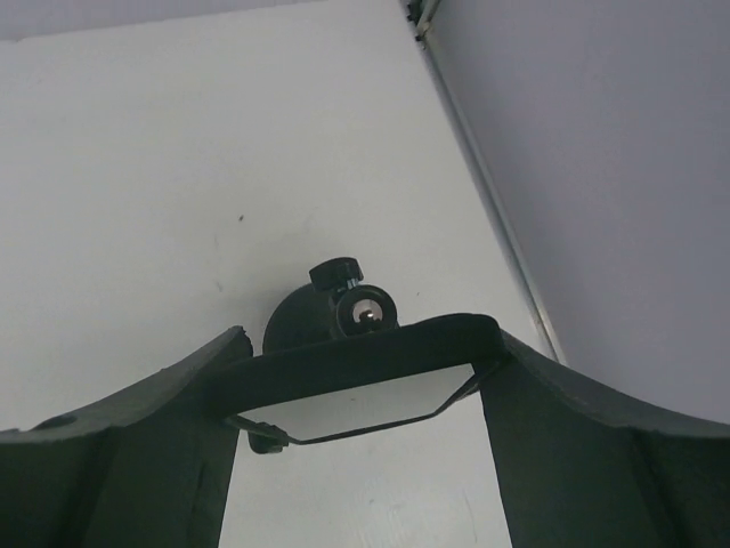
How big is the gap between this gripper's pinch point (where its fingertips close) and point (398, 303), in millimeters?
300

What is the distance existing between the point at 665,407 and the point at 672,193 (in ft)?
0.650

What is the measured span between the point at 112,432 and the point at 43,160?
43.9 cm

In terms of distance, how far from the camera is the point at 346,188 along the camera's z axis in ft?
1.515

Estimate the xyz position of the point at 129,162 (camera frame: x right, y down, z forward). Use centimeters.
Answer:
(-22.4, -11.1, 41.8)

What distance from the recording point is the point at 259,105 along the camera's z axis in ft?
1.508

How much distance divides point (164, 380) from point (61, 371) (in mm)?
348

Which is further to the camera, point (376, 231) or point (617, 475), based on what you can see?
point (376, 231)

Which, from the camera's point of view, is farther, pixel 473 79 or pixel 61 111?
pixel 473 79

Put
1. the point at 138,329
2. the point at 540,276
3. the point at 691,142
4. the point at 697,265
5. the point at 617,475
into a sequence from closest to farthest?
the point at 617,475
the point at 691,142
the point at 697,265
the point at 138,329
the point at 540,276

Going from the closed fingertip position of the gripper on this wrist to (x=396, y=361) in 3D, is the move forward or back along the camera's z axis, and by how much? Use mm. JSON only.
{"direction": "back", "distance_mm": 43}

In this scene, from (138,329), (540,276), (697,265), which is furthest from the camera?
(540,276)

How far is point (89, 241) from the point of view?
1.297ft

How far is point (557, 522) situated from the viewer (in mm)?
85

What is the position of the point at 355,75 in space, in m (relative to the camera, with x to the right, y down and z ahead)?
(-0.012, -0.227, 0.493)

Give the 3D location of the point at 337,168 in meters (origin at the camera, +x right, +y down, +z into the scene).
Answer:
(-0.031, -0.116, 0.464)

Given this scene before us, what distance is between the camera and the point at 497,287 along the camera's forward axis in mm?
477

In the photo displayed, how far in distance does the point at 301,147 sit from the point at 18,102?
0.855 feet

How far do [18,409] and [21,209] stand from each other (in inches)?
6.74

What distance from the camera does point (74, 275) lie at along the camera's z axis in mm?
387

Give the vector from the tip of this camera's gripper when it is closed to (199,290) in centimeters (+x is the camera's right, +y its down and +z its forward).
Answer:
(-15.2, -0.8, 25.8)

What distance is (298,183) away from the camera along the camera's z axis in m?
0.451

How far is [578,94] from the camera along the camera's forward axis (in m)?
0.393

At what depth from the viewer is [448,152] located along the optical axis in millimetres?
499

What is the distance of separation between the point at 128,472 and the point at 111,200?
402 millimetres

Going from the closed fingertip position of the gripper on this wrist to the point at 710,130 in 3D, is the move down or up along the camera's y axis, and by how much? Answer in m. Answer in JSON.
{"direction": "up", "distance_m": 0.121}

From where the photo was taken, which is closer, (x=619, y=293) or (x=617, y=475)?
(x=617, y=475)
